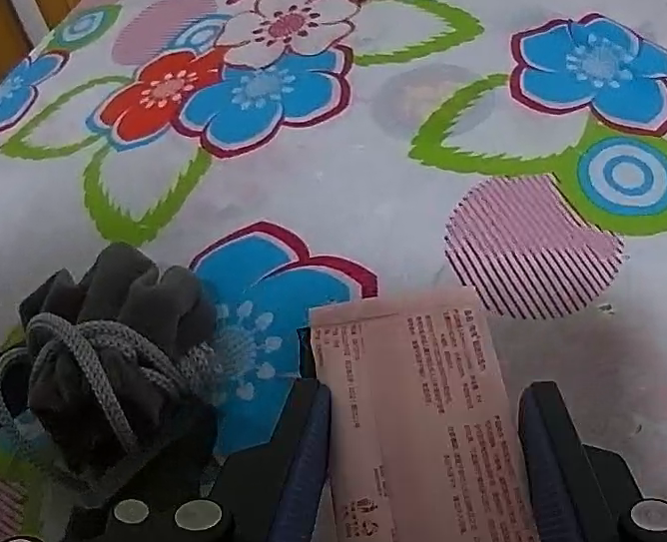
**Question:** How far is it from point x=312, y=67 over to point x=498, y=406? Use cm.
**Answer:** 18.3

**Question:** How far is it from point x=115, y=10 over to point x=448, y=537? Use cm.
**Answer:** 34.8

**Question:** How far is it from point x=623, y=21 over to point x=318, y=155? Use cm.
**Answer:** 15.4

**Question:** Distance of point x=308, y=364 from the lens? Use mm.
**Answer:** 137

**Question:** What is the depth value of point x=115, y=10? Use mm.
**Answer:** 337

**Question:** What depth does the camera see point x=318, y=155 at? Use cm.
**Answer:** 21.7

